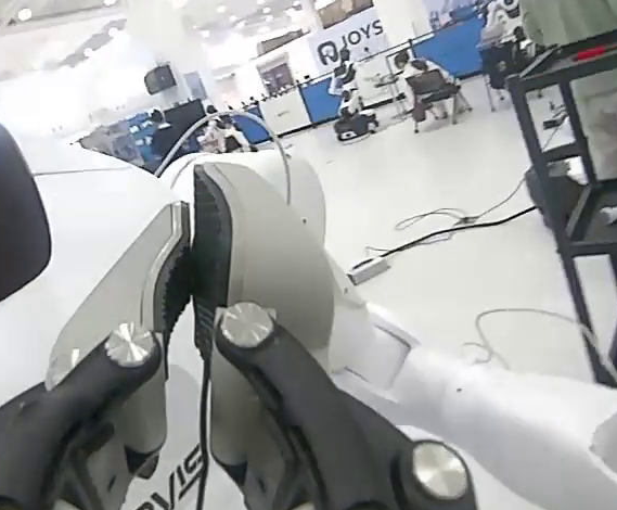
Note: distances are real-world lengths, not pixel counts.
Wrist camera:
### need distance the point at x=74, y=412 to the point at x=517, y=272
3275 mm

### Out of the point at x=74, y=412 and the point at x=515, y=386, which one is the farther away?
The point at x=515, y=386

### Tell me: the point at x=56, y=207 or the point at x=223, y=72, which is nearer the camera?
The point at x=56, y=207

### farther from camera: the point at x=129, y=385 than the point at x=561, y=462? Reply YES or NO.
NO

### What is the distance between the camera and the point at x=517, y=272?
3137 mm

